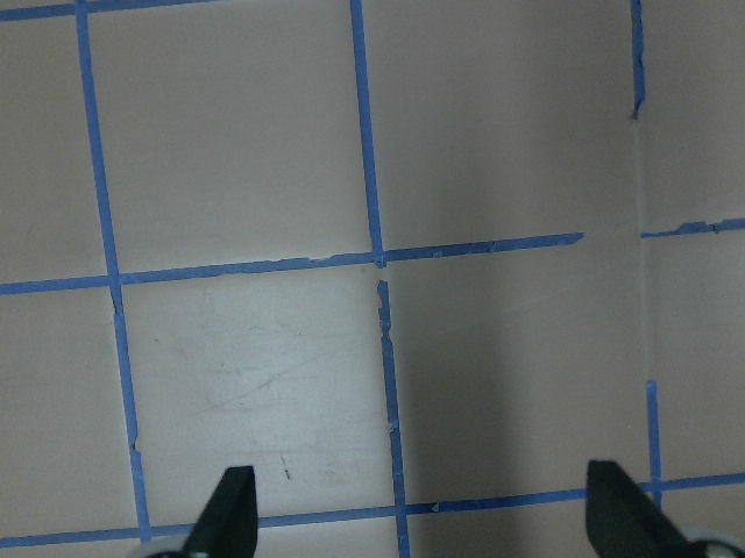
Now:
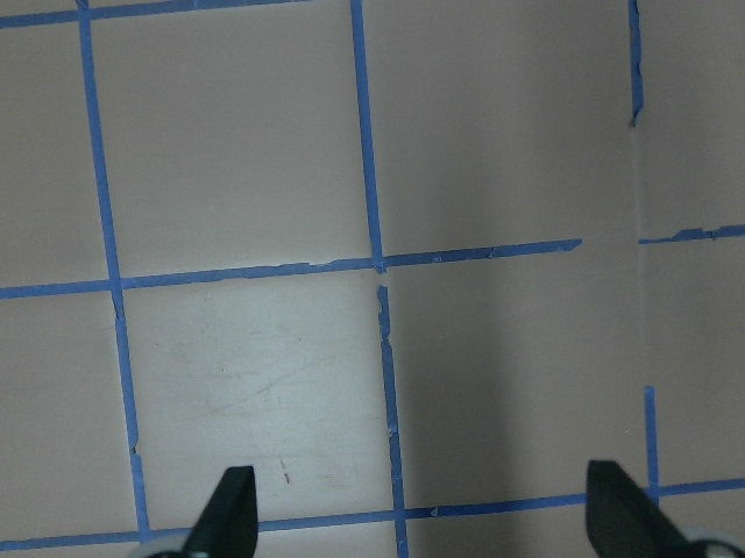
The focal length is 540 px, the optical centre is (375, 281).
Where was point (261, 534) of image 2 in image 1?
[261, 530]
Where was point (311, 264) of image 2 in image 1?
[310, 259]
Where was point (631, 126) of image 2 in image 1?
[633, 119]
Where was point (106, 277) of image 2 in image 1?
[105, 272]
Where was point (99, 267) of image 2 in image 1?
[97, 263]
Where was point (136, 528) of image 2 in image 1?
[136, 524]
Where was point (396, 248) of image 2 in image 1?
[396, 242]
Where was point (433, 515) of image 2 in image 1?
[434, 511]
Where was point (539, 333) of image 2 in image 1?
[540, 327]
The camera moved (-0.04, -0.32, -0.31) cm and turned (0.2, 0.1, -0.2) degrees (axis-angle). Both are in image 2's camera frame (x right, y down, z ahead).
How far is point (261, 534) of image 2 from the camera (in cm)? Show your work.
Match in image 1: (261, 530)
Lens distortion: small
Corrected for the turn = (261, 530) rotated by (-0.2, -0.1, 0.2) degrees = (259, 532)
Shift in x = 259 - 261 = -2 px, too small to triangulate
Depth ≈ 51.1 cm
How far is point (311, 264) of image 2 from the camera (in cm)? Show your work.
Match in image 1: (310, 259)
Lens distortion: small
Corrected for the turn = (310, 259) rotated by (-0.2, -0.1, 0.2) degrees = (309, 261)
Shift in y = 261 - 264 = -3 px, too small to triangulate
Depth ≈ 49.4 cm
